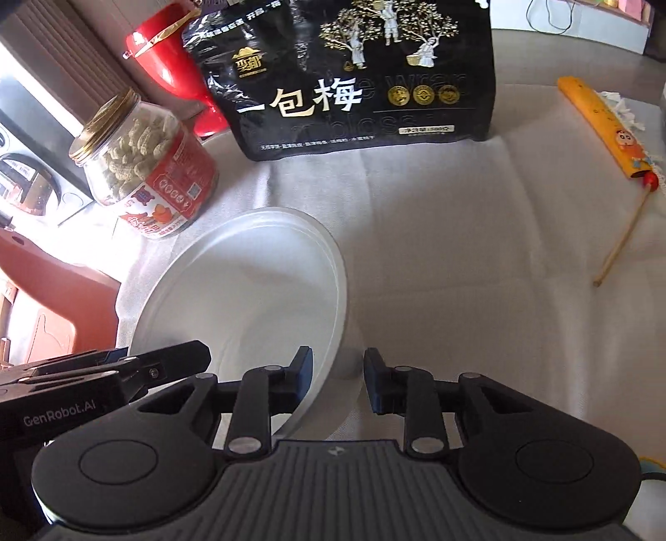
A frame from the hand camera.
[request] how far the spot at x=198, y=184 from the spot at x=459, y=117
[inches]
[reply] Somewhere around 9.9 in.
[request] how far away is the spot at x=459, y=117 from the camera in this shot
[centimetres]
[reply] Its depth is about 21.3 cm.
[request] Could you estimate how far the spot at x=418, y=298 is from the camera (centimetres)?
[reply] The camera is 20.9 cm from the spot at x=418, y=298.
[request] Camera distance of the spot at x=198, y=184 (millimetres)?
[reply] Estimated at 283 mm.
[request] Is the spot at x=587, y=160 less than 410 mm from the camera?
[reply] yes
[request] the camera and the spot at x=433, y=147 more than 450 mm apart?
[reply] no
